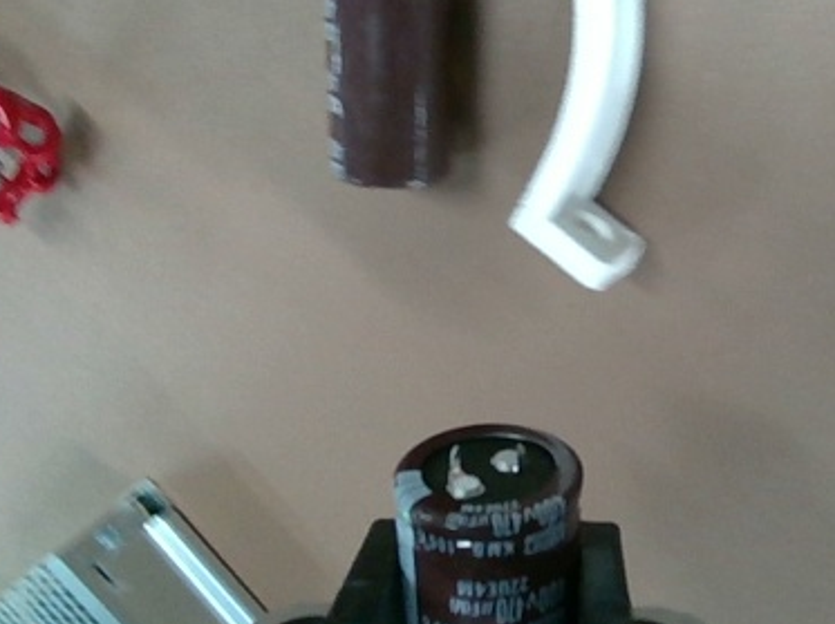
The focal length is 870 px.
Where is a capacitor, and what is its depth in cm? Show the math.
Location: (489, 569)
Edge pixels: (406, 590), (578, 590)
Size in the image = 578 − 406 = 172 px
Real size ≈ 2.7 cm
Distance from the camera = focal length × real size / size in the image = 870 × 2.7 / 172 = 13.7 cm
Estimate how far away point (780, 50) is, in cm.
19.3
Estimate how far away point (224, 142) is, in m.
0.25
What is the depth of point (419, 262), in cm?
24.3
